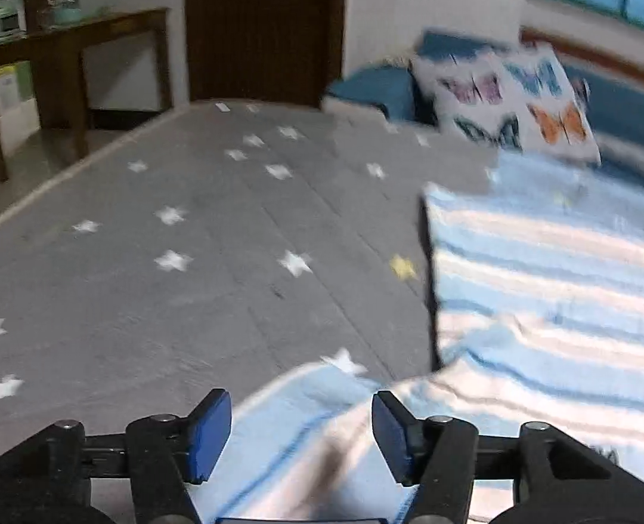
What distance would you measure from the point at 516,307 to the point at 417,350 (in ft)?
0.271

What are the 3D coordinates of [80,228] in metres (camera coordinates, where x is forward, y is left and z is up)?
(0.350, 0.210, 0.032)

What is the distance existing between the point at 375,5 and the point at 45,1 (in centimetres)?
225.3

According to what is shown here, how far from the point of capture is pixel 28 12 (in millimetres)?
2195

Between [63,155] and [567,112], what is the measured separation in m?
2.505

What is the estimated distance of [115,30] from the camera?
171.9cm

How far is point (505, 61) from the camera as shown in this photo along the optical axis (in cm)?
140.2

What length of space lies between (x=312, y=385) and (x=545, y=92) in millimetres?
1528

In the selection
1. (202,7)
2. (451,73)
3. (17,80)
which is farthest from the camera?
(17,80)

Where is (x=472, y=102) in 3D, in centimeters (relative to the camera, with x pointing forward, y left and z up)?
(135.6, -49.9, 53.3)

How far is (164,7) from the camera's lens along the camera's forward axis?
197.1 centimetres

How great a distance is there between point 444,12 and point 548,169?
151.4 cm

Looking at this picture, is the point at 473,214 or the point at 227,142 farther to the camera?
the point at 227,142

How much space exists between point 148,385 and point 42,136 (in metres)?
3.048

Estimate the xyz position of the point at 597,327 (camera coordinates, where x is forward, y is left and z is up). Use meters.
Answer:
(0.272, -0.197, -0.043)

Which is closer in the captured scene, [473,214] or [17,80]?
[473,214]

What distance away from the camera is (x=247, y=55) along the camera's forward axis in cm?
217.9

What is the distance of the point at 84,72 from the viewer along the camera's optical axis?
7.623 feet

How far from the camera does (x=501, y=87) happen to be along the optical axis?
136.1 centimetres

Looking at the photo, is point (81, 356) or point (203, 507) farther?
point (81, 356)

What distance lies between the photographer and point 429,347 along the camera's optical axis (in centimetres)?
25.6

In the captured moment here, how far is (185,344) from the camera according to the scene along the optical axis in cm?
24.9

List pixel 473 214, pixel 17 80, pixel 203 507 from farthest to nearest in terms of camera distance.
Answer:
pixel 17 80 > pixel 473 214 > pixel 203 507
